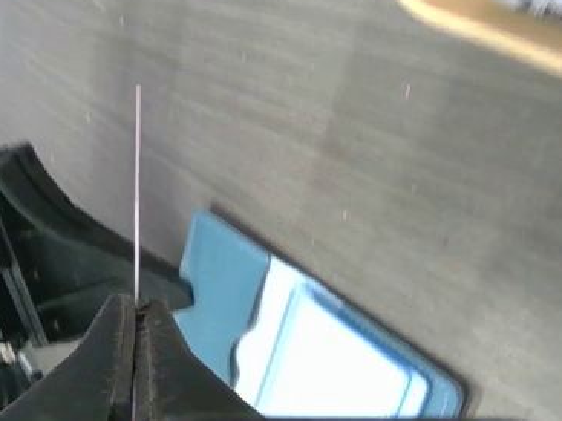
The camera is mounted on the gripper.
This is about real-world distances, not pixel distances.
Distance (the point at 352,112, the point at 400,308) ... 7.7 cm
viewer distance to the point at 400,308 ... 25.3 cm
the point at 251,241 depth (from camera) ... 31.3 cm
the point at 271,331 vs the point at 169,92 farther ... The point at 169,92
